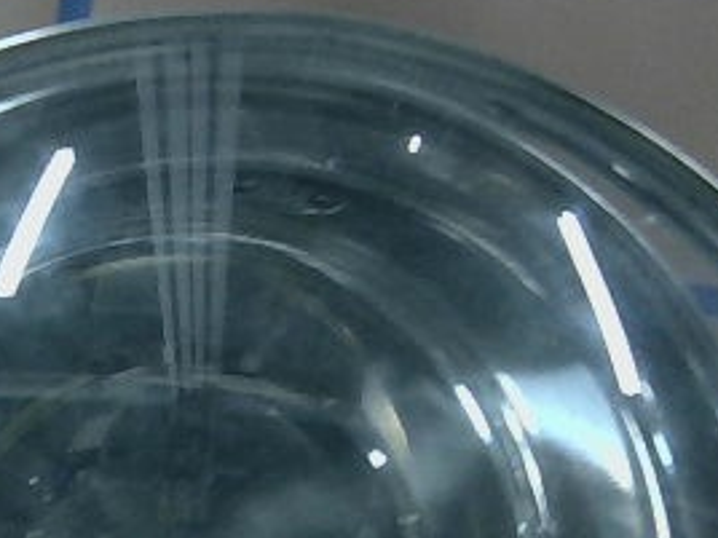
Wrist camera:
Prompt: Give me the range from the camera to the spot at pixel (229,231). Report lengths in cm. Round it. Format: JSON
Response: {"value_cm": 22}

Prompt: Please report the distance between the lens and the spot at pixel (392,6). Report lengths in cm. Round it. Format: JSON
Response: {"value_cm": 40}

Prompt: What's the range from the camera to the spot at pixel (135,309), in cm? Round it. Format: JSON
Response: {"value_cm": 22}

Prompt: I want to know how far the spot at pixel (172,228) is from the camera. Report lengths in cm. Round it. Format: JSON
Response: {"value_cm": 22}

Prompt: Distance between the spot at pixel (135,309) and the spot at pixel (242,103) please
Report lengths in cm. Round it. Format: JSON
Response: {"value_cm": 4}

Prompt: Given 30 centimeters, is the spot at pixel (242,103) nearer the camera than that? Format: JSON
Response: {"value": true}

